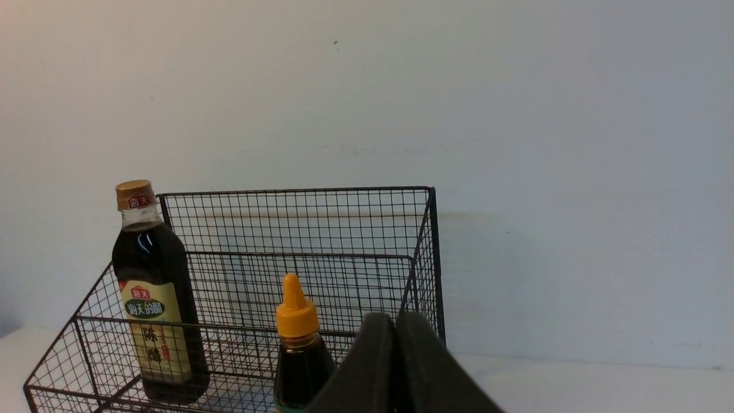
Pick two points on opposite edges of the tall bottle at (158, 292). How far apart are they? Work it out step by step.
Actual size: about 6.8 cm
Opposite edges: (122, 300), (191, 285)
Size in pixels = sqrt((191 - 122)^2 + (300 - 285)^2) = 71 px
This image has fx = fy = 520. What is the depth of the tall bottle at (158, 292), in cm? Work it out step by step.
Depth = focal length * actual size / size in pixels = 520 * 6.8 / 71 = 49.8 cm
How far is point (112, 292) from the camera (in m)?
0.82
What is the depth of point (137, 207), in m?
0.50
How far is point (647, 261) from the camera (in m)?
0.57
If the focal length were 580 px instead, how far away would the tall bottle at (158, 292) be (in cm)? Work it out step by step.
Depth = focal length * actual size / size in pixels = 580 * 6.8 / 71 = 55.5 cm
